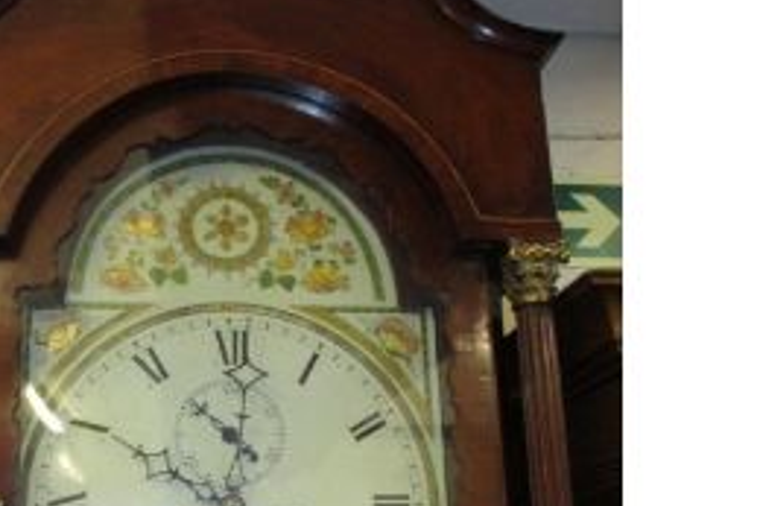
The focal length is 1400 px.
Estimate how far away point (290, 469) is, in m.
1.128
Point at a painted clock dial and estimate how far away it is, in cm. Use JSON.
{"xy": [232, 486], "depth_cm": 111.4}
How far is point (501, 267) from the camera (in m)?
1.144
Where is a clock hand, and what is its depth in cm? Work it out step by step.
Pixel: (168, 469)
Endpoints: (112, 437), (220, 501)
Apparent size = √((220 − 112)² + (501 − 437)²) = 126 px
Real size ≈ 10.0 cm
Distance from the camera = focal length × real size / apparent size = 1400 × 10.0 / 126 = 111.1 cm
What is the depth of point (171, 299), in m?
1.141
